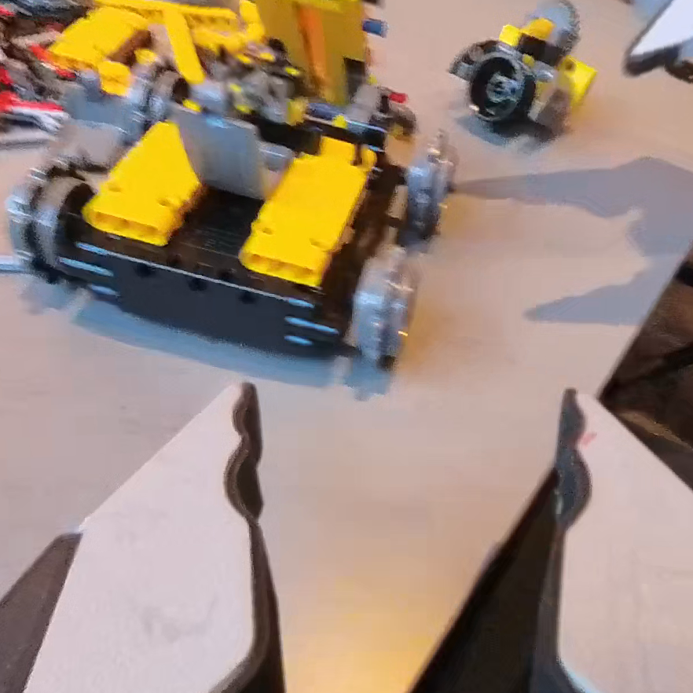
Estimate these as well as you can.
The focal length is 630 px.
Input: Depth reading at pixel x=214, y=215?
Output: About 223 millimeters
Input: i need the depth for pixel x=9, y=456
Output: About 188 millimeters
Input: I'm trying to tell which is farther from the camera, pixel x=608, y=325 or pixel x=390, y=23.
Output: Pixel x=390, y=23
Input: Can you tell me which is farther away, pixel x=273, y=466 or pixel x=312, y=95?
Output: Pixel x=312, y=95
